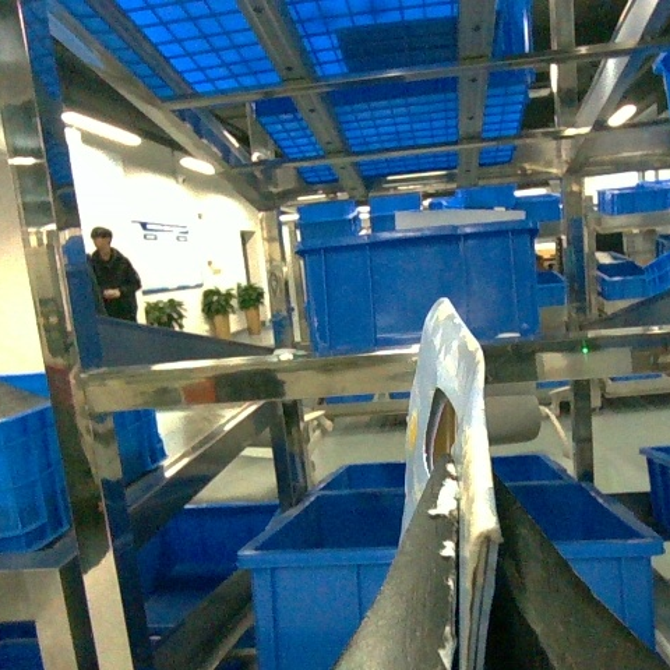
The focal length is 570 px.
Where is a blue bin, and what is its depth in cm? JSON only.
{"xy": [373, 285], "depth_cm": 81.3}
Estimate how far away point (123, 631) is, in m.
0.580
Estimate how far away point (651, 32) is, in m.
0.705
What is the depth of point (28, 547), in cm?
64.8
